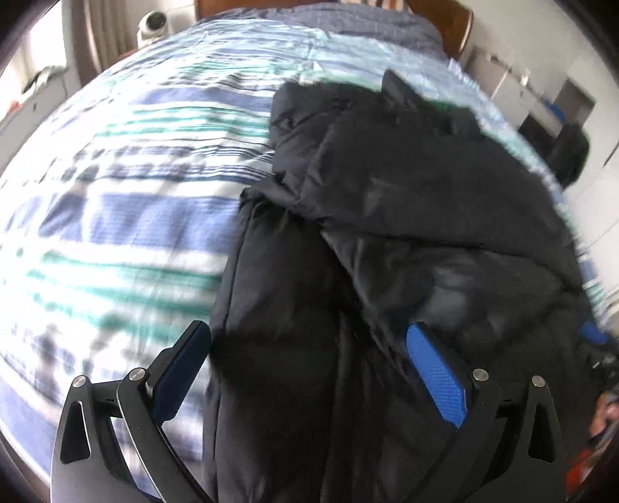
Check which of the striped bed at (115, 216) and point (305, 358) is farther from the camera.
The striped bed at (115, 216).

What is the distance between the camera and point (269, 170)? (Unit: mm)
201mm.

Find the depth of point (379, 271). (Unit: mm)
124mm.

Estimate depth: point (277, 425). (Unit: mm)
86mm.

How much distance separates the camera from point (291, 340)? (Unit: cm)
11.0cm.

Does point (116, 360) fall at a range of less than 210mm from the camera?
Yes.

